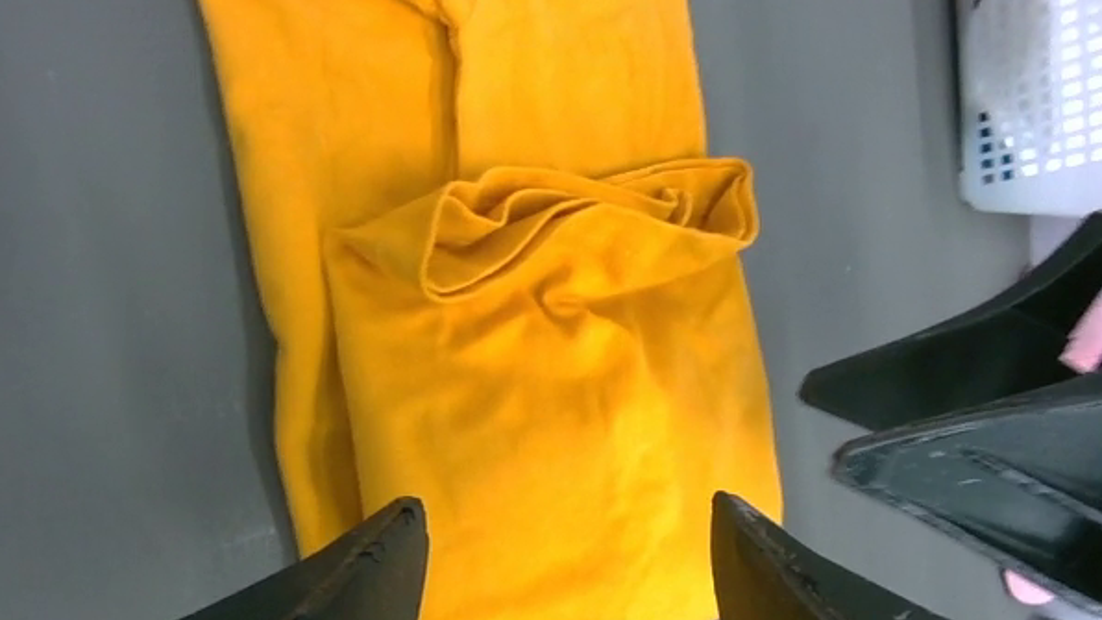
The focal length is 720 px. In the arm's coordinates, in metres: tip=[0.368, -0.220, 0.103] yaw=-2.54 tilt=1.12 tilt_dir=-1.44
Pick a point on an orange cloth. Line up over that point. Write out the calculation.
Orange cloth: pixel (516, 317)
Going straight down, the gripper lands at: (367, 497)
Gap right in the picture ~ 0.033 m
Gap up in the picture ~ 0.054 m
Picture right, in the arm's axes = (cos(yaw), sin(yaw)) = (cos(-2.54), sin(-2.54)) = (-0.824, -0.566)
Picture up, in the arm's axes = (-sin(yaw), cos(yaw)) = (0.566, -0.824)
Move = gap right * picture right + gap up * picture up = 0.033 * (-0.824, -0.566) + 0.054 * (0.566, -0.824) = (0.003, -0.063) m
New position = tip + move = (0.368, -0.220) + (0.003, -0.063) = (0.371, -0.283) m
Length of the move = sqrt(0.003**2 + (-0.063)**2) = 0.063 m
Lined up before moving (within 0.02 m)? 0.063 >= 0.02, so no
